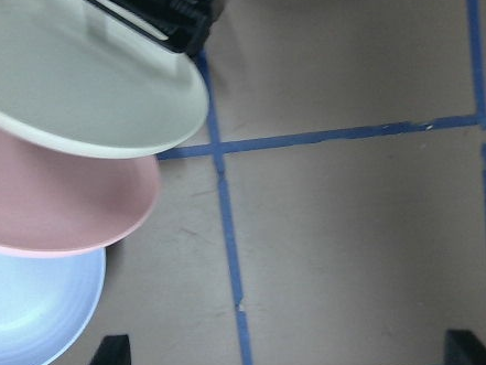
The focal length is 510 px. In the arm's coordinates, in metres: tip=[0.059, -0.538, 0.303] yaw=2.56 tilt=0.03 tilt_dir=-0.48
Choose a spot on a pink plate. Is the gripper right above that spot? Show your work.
Pink plate: at (3, 193)
Spot straight below the gripper: (268, 184)
Gap right in the picture ≈ -0.186 m
Gap up in the picture ≈ 0.018 m
Picture right, in the arm's axes = (cos(yaw), sin(yaw)) = (cos(2.56), sin(2.56)) = (-0.836, 0.549)
Picture up, in the arm's axes = (-sin(yaw), cos(yaw)) = (-0.549, -0.836)
Move = gap right × picture right + gap up × picture up = -0.186 × (-0.836, 0.549) + 0.018 × (-0.549, -0.836) = (0.146, -0.117) m
Goal = tip + move = (0.059, -0.538) + (0.146, -0.117) = (0.205, -0.655) m
Length of the move = √(0.146² + (-0.117)²) = 0.187 m
Lined up (within 0.02 m)? 0.187 ≥ 0.02, so no
